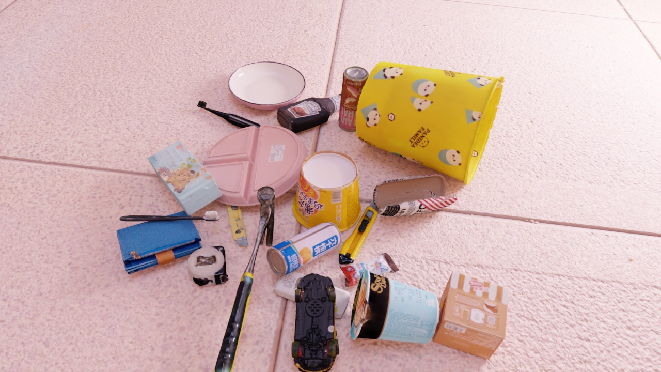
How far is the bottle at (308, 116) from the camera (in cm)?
114.0
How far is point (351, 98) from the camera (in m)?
1.060
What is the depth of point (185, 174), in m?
0.900
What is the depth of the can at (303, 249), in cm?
83.5
